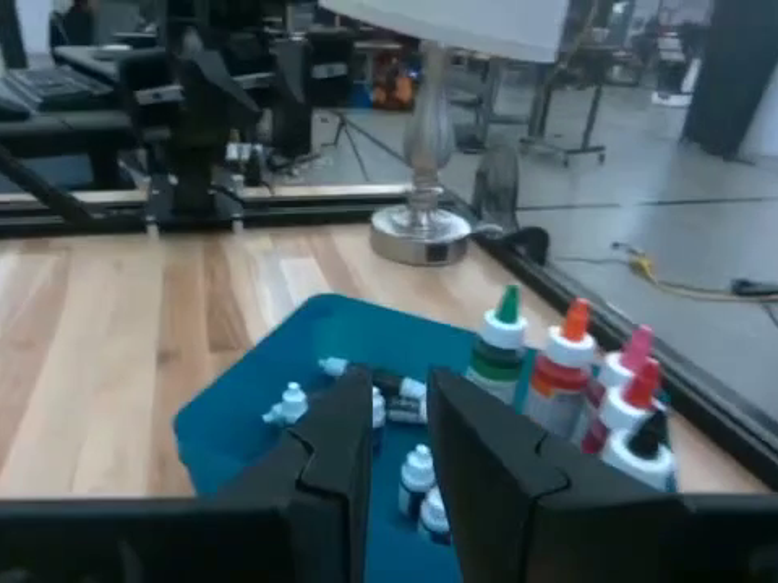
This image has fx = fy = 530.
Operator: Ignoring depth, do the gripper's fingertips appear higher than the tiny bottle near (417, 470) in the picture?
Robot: Yes.
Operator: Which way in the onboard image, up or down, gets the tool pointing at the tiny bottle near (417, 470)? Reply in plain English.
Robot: In the gripper's camera frame, the direction toward the tiny bottle near (417, 470) is down.
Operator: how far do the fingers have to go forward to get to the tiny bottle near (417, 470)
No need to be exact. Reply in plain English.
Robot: The tiny bottle near (417, 470) lies ahead of the gripper tips, along the gripper axis, by 150 mm.
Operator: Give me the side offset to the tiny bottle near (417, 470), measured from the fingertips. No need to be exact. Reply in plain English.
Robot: Relative to the jaws, the side-to-side position of the tiny bottle near (417, 470) is 29 mm right.
